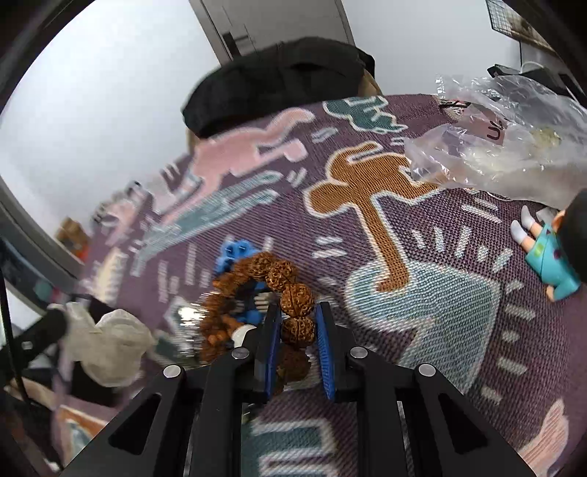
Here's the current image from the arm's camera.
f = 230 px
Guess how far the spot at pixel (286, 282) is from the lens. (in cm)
13.3 cm.
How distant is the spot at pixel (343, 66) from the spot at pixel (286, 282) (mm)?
498 mm.
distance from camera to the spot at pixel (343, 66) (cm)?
36.4 cm.
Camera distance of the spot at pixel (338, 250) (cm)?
17.2 cm.
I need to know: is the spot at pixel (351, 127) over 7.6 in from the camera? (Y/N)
Y.
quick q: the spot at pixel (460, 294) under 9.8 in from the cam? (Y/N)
Y.
